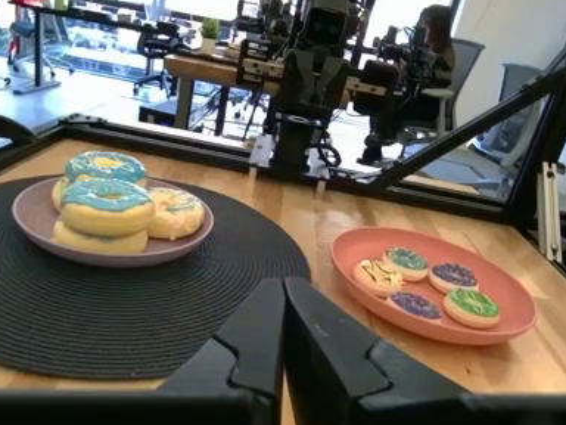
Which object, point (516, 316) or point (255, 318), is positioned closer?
point (255, 318)

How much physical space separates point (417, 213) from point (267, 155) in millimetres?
255

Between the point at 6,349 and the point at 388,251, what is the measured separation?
1.251 ft

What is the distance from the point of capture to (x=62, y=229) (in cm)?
40.4

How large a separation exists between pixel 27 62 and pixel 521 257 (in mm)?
4958

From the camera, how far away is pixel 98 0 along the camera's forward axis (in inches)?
159.33

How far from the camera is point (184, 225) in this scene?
1.532 feet

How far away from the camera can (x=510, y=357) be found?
43.5 cm

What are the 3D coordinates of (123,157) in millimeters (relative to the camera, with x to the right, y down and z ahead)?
(-172, -59, 499)

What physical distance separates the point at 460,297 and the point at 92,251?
1.142ft

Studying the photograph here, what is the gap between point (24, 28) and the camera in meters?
4.31

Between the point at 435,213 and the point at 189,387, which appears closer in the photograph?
the point at 189,387

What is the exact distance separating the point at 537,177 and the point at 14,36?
489.0cm

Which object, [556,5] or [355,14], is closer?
[355,14]

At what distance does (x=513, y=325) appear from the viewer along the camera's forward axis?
0.45 meters

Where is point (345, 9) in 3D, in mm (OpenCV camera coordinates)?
(76, -250, 600)

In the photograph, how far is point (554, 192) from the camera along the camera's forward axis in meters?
0.73

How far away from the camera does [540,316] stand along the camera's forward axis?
0.52 m

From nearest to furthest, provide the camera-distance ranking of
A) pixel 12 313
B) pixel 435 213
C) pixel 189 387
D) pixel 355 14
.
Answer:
pixel 189 387 → pixel 12 313 → pixel 355 14 → pixel 435 213

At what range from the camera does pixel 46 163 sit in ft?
2.09

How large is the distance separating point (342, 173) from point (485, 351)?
1.313 feet

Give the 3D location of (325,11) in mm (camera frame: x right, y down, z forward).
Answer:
(51, -249, 600)

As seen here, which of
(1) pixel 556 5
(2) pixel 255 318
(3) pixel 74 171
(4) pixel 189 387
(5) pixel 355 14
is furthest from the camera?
(1) pixel 556 5
